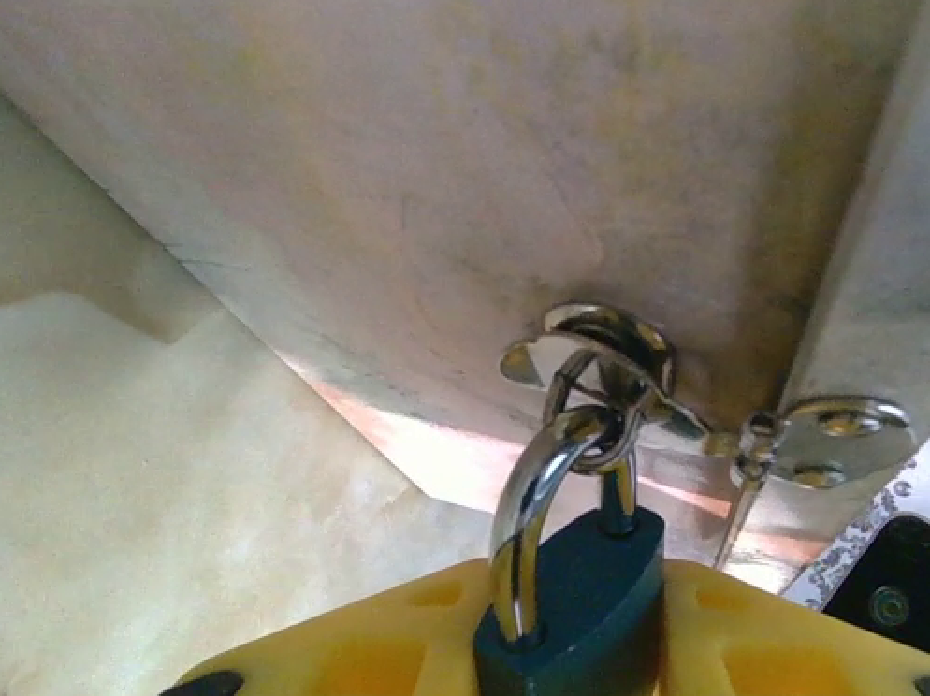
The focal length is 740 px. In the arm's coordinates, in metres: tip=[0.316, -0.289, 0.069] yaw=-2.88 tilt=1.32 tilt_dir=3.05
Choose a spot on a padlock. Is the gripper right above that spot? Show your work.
Padlock: pixel (569, 623)
Spot straight below the gripper: (210, 497)
Offset right in the image ≈ -0.013 m, after correcting for the viewing angle (in raw pixels, the point is right of the landing spot)
Offset up in the image ≈ 0.022 m, after correcting for the viewing angle (in raw pixels, the point is below the landing spot)
Image right, in the arm's axes = (cos(yaw), sin(yaw)) = (cos(-2.88), sin(-2.88)) = (-0.966, -0.259)
Image up, in the arm's axes = (-sin(yaw), cos(yaw)) = (0.259, -0.966)
Move = offset right * image right + offset up * image up = -0.013 * (-0.966, -0.259) + 0.022 * (0.259, -0.966) = (0.018, -0.018) m
New position = tip + move = (0.316, -0.289) + (0.018, -0.018) = (0.334, -0.307) m
Length of the move = sqrt(0.018^2 + (-0.018)^2) = 0.025 m
Lined up (within 0.02 m)? 0.025 >= 0.02, so no
